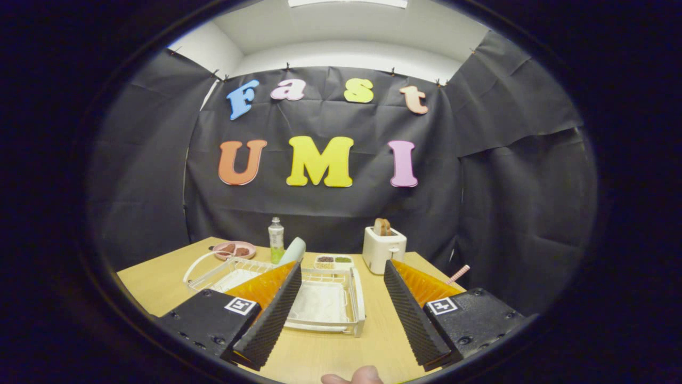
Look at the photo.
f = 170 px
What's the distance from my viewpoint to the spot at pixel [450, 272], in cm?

It's 85.1 centimetres away.

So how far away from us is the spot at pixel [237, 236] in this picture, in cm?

79.0 centimetres, roughly.

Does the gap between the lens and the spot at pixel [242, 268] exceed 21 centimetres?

yes

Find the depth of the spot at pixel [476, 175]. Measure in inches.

29.9 inches from the camera.

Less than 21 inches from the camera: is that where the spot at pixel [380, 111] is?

no

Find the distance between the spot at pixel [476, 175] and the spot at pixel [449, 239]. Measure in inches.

Best guess: 18.5 inches.

